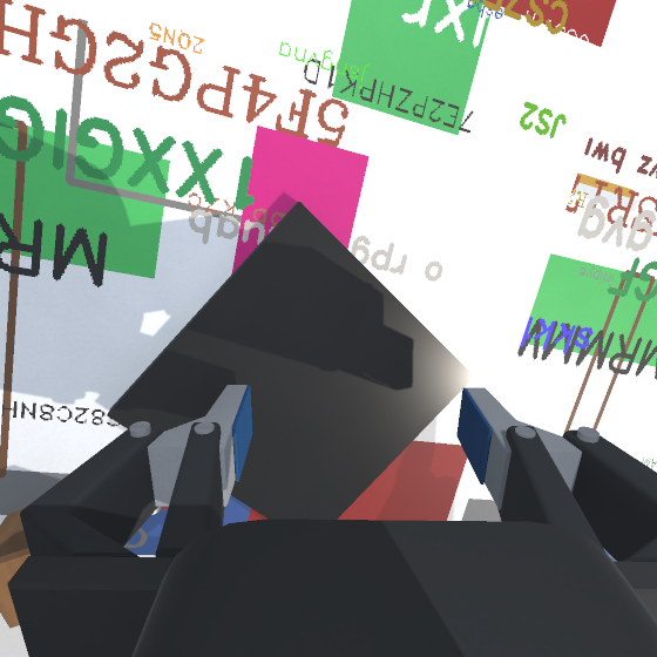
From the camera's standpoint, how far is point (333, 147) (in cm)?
12.9

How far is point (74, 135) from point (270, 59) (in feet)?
0.181

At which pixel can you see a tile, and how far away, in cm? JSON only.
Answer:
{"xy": [303, 372], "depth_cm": 14.1}

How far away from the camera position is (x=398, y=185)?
0.136 metres

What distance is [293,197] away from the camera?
13.0 cm

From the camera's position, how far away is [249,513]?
156mm

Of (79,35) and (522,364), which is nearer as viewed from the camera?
(79,35)

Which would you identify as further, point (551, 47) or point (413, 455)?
point (413, 455)

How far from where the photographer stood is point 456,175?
139mm

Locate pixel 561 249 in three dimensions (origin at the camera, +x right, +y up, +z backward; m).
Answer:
(0.081, 0.028, -0.155)

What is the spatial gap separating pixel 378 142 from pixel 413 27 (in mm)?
32

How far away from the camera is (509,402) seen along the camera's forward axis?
168mm

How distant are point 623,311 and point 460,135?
3.71 inches

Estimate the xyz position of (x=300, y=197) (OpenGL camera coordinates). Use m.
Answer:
(-0.008, 0.039, -0.131)

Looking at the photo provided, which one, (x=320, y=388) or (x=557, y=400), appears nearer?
(x=320, y=388)

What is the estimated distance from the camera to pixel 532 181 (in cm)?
14.5

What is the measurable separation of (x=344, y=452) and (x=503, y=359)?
67mm

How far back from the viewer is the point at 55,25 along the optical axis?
4.23 inches
